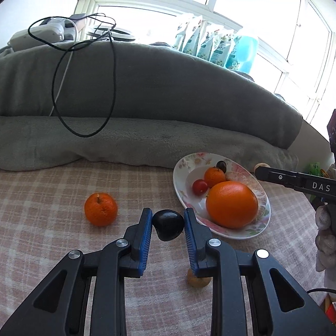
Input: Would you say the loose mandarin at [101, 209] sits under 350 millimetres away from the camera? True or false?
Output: True.
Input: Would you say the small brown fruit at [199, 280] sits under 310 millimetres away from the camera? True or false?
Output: True.
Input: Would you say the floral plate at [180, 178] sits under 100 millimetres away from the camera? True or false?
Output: False.
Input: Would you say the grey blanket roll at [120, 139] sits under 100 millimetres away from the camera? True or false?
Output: False.
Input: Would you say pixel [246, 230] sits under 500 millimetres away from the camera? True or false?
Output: True.
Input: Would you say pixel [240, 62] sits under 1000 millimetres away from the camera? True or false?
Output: True.
